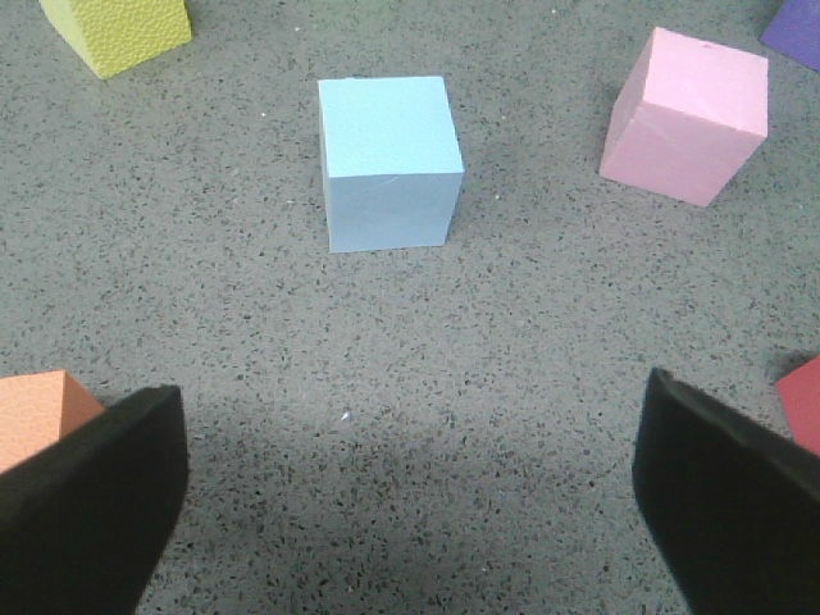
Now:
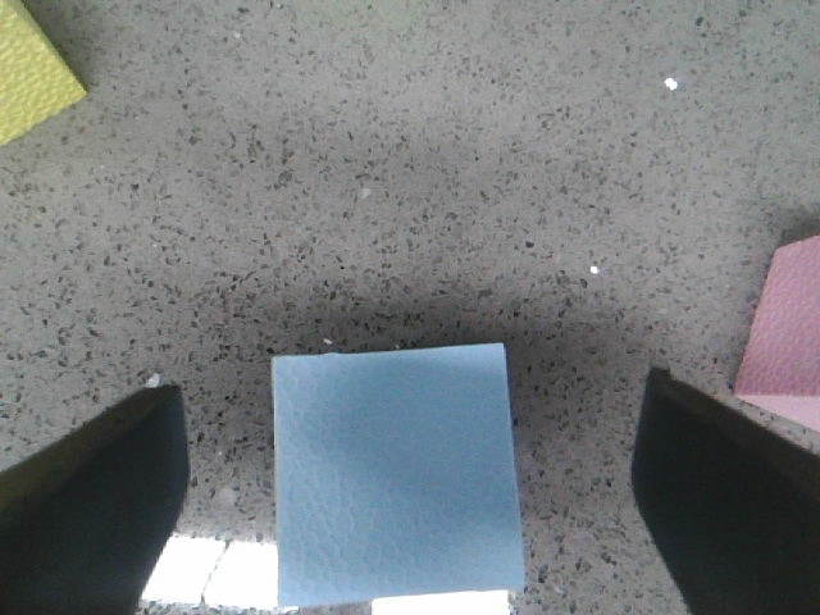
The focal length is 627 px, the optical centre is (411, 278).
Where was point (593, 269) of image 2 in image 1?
[503, 117]
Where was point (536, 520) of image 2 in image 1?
[482, 239]
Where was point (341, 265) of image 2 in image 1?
hidden
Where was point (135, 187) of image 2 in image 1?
[221, 80]
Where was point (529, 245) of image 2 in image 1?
[462, 106]
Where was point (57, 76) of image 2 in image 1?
[181, 16]
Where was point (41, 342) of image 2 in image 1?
[165, 152]
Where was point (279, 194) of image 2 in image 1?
[307, 83]
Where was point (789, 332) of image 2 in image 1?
[619, 120]
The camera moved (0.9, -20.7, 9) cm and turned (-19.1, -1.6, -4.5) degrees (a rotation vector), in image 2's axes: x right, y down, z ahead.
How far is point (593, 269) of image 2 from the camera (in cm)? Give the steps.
In image 1: (503, 117)
Lens distortion: small
Corrected for the turn = (503, 117) rotated by (19.1, 1.6, 4.5) degrees = (561, -128)
Disparity in y = -128 − 269 = -397 px
Pixels from centre = -128 − 278 = -406 px
Depth = (focal length × move down − pixels from centre × move ahead) ÷ disparity = (627 × (-20.7) − (-406) × 9) ÷ (-397) = (-12978.9 − (-3654)) ÷ (-397) = -9324.9 ÷ (-397) = 23.5 cm
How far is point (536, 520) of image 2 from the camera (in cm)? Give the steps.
In image 1: (482, 239)
Lens distortion: small
Corrected for the turn = (482, 239) rotated by (19.1, 1.6, 4.5) degrees = (518, 23)
Disparity in y = 23 − 520 = -497 px
Pixels from centre = 23 − 278 = -255 px
Depth = (focal length × move down − pixels from centre × move ahead) ÷ disparity = (627 × (-20.7) − (-255) × 9) ÷ (-497) = (-12978.9 − (-2295)) ÷ (-497) = -10683.9 ÷ (-497) = 21.5 cm
